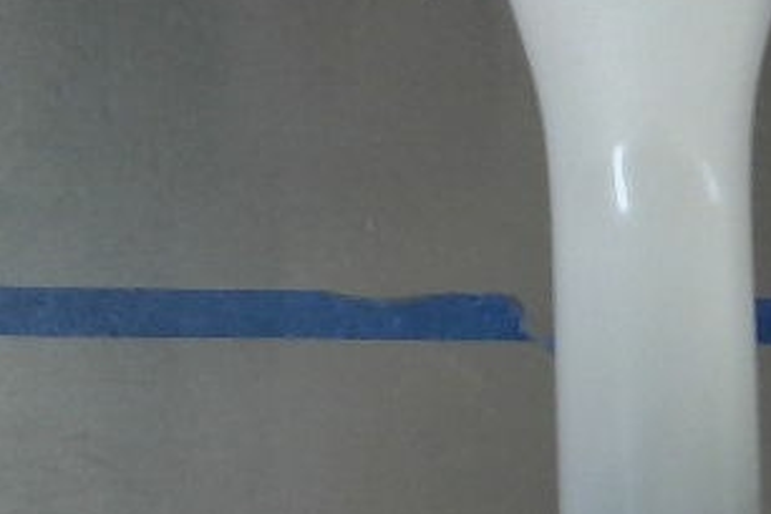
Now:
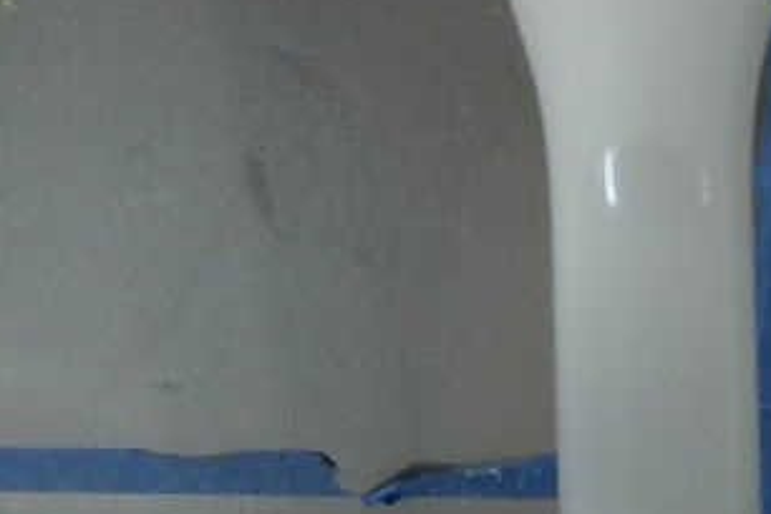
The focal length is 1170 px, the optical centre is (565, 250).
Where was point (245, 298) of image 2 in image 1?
[454, 135]
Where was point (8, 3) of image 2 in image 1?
out of view
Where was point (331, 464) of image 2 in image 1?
[516, 306]
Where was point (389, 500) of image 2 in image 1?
hidden
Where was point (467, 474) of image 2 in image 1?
hidden
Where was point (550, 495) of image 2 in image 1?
hidden
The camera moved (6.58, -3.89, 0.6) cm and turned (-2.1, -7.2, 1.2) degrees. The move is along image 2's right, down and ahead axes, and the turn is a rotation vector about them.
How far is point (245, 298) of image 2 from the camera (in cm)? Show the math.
Match in image 1: (454, 135)
Lens distortion: small
Corrected for the turn = (454, 135) rotated by (2.1, 7.2, -1.2) degrees = (598, 93)
Parallax in x = 598 − 245 = 353 px
Pixels from centre = 598 − 565 = 33 px
Depth = (focal length × move right − pixels from centre × move ahead) ÷ parallax = (1170 × 6.58 − 33 × 0.6) ÷ 353 = (7698.6 − 19.8) ÷ 353 = 7678.8 ÷ 353 = 21.8 cm
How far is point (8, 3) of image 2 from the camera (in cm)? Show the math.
Match in image 1: out of view, so can't triangulate
Estimated depth ≈ 20.2 cm
